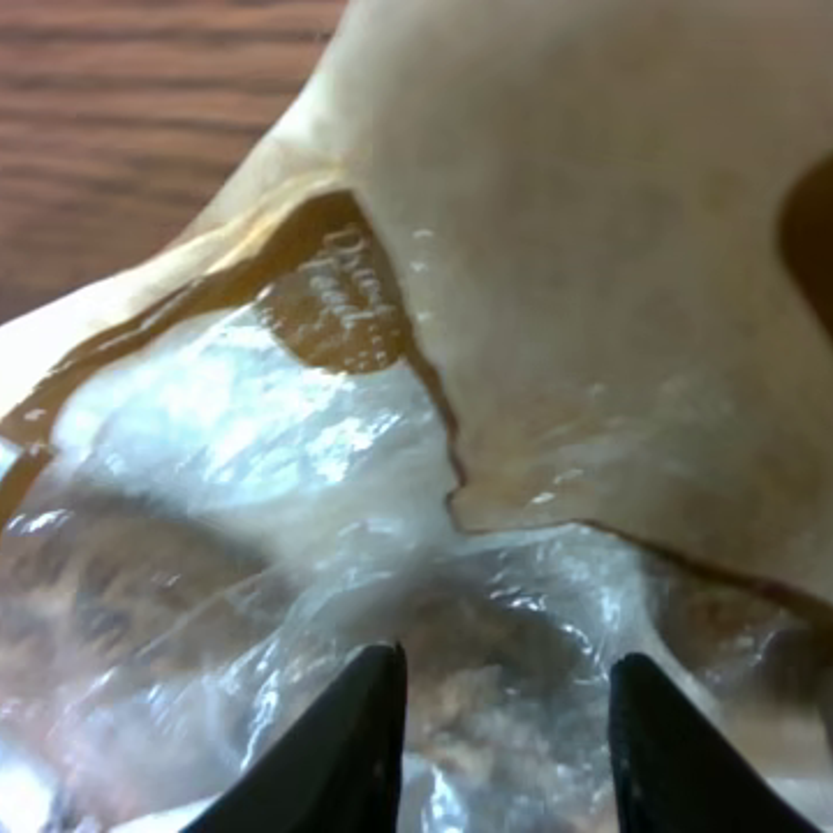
distance from fingertips to the bag at pixel x=709, y=348:
0.049m
